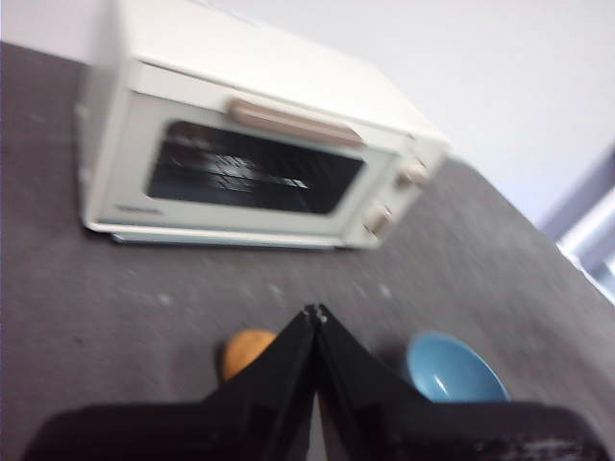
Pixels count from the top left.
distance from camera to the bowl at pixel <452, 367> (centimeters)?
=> 48.7 centimeters.
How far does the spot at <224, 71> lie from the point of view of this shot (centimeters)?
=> 36.1 centimeters.
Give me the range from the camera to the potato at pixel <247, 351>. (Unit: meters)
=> 0.357 meters.
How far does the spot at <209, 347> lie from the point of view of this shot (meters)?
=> 0.403 meters.
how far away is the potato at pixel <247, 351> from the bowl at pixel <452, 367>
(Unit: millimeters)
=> 251 millimeters.
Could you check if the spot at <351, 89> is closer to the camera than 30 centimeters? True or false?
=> False.
